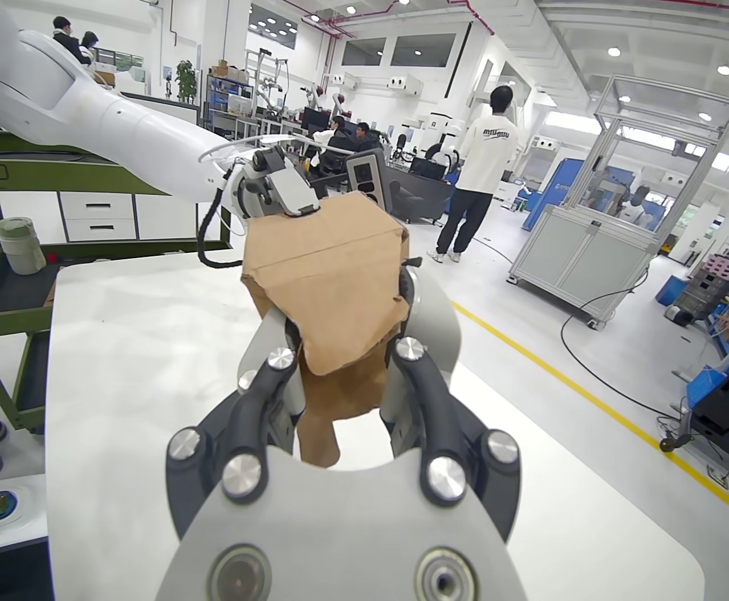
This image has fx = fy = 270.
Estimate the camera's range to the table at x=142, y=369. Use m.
Depth: 0.367 meters.
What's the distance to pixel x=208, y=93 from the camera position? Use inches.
The camera is 177.4 inches from pixel x=208, y=93.
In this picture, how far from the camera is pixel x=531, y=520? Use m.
It's about 0.341 meters away.
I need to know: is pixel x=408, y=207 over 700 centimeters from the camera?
nope
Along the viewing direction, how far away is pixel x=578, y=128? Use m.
Looks like 5.289 meters.
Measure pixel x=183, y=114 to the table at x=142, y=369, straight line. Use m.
roughly 1.396 meters
